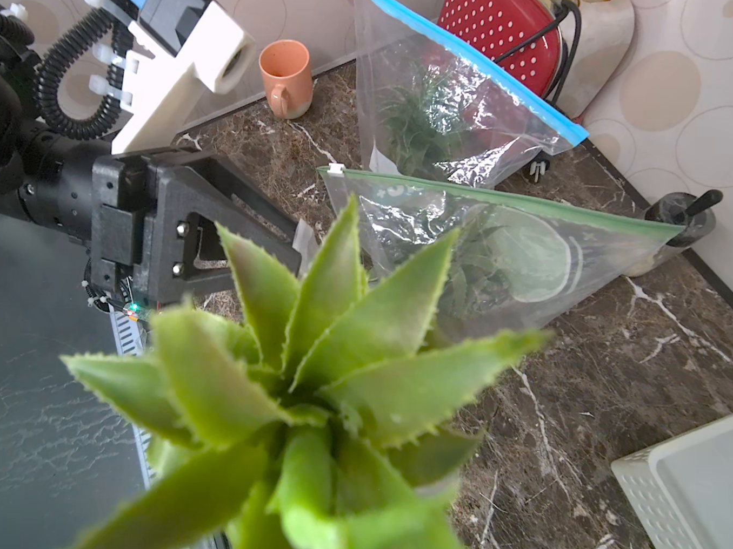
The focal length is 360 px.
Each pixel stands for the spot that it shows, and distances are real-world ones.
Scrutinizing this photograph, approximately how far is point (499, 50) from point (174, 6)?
55.2 centimetres

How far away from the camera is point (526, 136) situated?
0.35 m

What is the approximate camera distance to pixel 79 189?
17.5cm

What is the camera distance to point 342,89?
734 millimetres

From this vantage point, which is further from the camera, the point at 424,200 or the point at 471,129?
the point at 471,129

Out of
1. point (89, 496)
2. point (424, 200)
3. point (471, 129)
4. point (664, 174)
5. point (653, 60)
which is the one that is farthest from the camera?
point (664, 174)

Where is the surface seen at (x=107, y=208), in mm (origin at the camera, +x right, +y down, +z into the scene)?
(-126, -30, 160)

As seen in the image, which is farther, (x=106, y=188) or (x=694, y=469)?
(x=694, y=469)

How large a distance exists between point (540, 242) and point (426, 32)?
0.21m

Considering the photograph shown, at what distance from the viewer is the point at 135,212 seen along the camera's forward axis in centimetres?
16.5

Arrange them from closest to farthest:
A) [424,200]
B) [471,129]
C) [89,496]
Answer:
[424,200]
[471,129]
[89,496]

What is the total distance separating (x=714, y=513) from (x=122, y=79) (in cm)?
70.7

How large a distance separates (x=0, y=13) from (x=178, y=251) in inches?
6.80

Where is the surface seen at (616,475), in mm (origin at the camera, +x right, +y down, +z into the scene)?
(297, 230, 487)

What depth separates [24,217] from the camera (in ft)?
0.60

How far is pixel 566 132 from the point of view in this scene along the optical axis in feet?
1.10

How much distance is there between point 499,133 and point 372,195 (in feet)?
0.42

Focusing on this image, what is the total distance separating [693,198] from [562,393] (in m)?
0.28

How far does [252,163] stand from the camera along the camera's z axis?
652 millimetres

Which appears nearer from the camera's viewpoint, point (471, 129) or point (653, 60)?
point (471, 129)

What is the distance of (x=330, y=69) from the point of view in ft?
2.49

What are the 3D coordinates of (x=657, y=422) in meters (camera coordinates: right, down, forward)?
(0.366, 0.180, 0.525)

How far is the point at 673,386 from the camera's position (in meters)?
0.55
